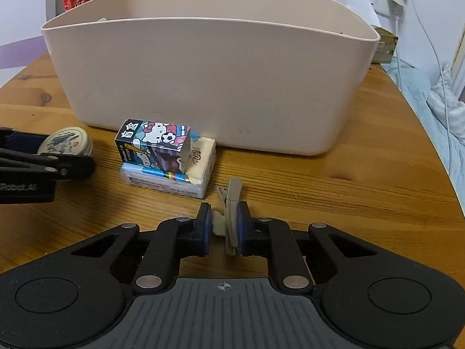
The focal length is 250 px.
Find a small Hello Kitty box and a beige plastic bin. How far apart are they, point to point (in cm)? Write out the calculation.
Small Hello Kitty box: pixel (154, 144), depth ~ 16.1 cm
Beige plastic bin: pixel (258, 68), depth ~ 15.0 cm
Difference across the image ~ 8.3 cm
Depth difference = 16.1 - 15.0 = 1.1 cm
Straight-line distance = sqrt(difference across the image**2 + depth difference**2) = sqrt(8.3**2 + 1.1**2) = 8.4 cm
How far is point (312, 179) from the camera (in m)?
0.20
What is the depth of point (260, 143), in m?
0.20
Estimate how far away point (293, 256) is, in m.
0.07
